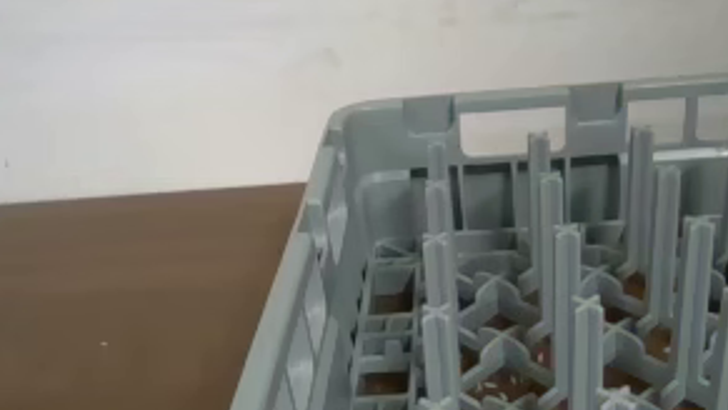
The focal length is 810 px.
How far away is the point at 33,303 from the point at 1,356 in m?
0.059

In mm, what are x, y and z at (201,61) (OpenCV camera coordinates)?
(-117, -104, 612)

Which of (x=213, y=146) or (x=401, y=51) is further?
(x=213, y=146)

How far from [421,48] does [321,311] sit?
0.308m

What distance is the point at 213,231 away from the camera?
591 mm

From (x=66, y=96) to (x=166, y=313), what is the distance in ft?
0.743

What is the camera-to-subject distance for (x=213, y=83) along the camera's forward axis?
619mm

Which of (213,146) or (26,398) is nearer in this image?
(26,398)

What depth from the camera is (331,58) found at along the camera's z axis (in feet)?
1.977

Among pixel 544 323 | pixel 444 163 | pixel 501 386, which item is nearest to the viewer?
pixel 501 386

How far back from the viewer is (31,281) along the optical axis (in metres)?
0.552

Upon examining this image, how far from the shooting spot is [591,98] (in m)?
0.460

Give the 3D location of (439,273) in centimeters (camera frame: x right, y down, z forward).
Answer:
(3.9, 3.5, 41.2)

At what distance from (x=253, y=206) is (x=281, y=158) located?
0.045 metres

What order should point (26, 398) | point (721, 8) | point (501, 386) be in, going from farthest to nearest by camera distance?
point (721, 8) → point (26, 398) → point (501, 386)

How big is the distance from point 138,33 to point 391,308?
30.1cm

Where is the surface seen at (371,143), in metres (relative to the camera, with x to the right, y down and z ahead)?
(0.006, -0.035, 0.478)

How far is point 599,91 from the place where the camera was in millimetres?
458

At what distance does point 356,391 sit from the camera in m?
0.377

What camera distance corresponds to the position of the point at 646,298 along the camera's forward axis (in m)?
0.405

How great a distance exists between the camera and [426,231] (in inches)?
19.46

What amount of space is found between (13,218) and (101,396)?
274mm

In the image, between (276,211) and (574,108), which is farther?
(276,211)
